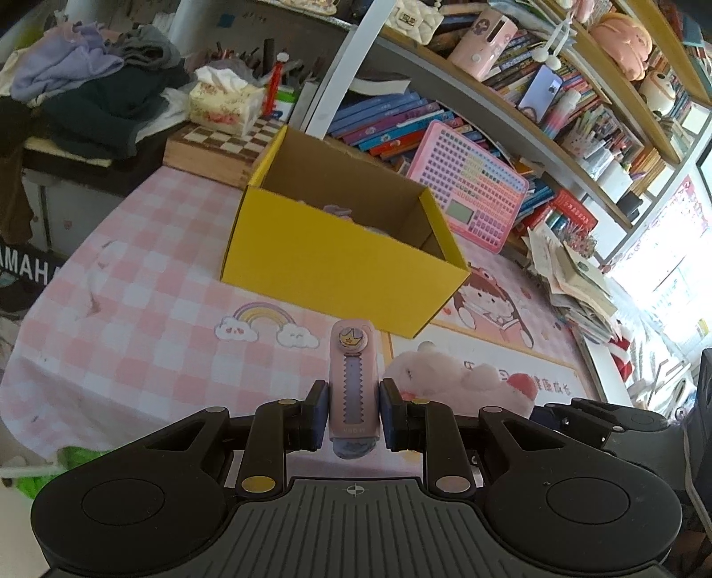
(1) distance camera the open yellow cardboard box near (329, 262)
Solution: Maybe 32 cm.
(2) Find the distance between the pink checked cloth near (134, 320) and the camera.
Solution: Maybe 25 cm.
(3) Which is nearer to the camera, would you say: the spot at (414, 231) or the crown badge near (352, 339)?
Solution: The nearer one is the crown badge near (352, 339).
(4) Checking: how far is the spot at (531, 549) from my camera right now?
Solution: 4 cm.
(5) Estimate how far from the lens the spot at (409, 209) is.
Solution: 51 cm, roughly.
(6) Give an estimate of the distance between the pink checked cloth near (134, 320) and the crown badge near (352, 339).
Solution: About 22 cm, straight-line.
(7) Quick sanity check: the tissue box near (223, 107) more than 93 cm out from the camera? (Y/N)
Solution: N
